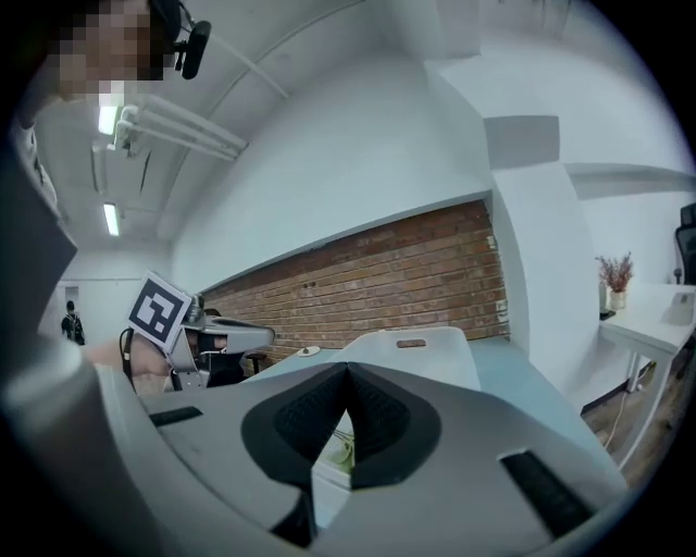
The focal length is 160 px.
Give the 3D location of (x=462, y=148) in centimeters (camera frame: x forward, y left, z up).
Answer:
(55.2, -53.1, 58.3)

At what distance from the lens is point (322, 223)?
0.88 meters

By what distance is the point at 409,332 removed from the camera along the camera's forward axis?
0.39 metres

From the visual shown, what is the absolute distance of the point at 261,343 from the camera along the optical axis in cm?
19.9

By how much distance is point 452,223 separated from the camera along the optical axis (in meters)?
0.70

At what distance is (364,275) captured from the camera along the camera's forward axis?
91.0 cm

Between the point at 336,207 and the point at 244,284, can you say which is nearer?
the point at 336,207

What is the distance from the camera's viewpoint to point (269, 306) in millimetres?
1277

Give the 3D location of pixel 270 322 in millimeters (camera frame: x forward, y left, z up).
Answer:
(1275, 646, -399)

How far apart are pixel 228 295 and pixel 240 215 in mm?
913

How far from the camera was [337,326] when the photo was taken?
0.99 metres

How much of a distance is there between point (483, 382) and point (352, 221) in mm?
838

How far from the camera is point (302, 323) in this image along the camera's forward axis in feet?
3.65

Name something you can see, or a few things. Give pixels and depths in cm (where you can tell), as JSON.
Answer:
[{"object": "flowers", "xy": [342, 452]}, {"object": "basket", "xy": [419, 349], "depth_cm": 37.2}]

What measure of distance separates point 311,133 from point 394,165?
2.324ft

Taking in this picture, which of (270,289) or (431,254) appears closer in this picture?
(431,254)

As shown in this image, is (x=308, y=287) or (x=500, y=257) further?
(x=308, y=287)

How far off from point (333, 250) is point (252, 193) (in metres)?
0.93
